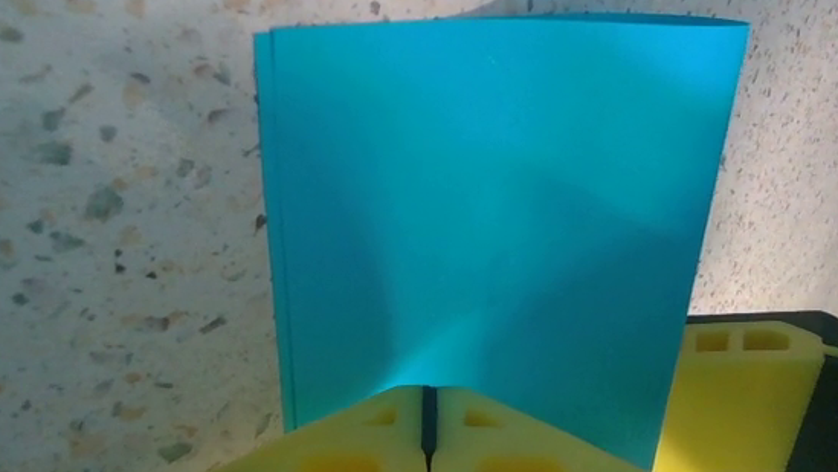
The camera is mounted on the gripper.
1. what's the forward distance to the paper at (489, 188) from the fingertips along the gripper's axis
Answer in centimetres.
~1.2 centimetres
